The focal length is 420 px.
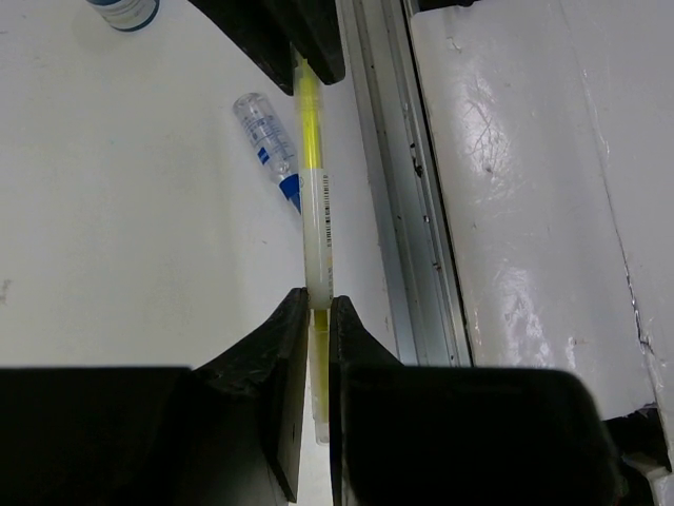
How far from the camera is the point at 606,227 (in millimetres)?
380

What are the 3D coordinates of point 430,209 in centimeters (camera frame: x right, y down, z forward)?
(9.0, -4.6, 40.1)

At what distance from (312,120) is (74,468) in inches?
4.95

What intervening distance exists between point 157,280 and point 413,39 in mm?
348

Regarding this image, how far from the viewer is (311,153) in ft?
0.45

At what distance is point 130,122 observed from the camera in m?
0.42

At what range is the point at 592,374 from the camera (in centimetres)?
36.7

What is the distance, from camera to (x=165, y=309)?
0.40 m

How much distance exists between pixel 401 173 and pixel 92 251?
1.050ft

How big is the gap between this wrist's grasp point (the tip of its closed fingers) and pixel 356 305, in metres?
0.24

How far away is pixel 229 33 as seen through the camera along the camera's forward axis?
120mm

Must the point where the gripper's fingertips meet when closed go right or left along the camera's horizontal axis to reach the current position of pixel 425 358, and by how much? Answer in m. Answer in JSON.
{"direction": "right", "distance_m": 0.088}

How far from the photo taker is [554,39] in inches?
15.73

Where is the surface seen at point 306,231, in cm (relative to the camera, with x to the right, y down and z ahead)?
(-1.0, -0.9, 14.2)

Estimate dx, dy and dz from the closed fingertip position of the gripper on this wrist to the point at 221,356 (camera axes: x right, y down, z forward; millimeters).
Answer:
(-18, 5, -62)

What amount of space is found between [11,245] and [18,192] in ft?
0.18

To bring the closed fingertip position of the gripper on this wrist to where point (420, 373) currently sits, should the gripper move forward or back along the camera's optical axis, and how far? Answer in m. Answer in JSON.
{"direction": "back", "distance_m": 0.115}

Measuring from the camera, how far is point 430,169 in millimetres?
405

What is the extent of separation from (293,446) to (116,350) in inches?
14.67

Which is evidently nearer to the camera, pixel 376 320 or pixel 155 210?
pixel 376 320

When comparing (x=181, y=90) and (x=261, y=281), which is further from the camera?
(x=181, y=90)

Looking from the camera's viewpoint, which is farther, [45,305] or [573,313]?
[45,305]

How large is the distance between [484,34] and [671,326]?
0.32 meters

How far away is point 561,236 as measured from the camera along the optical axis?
38.1 centimetres

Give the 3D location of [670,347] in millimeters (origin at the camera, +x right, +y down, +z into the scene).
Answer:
(299, 81, 367)
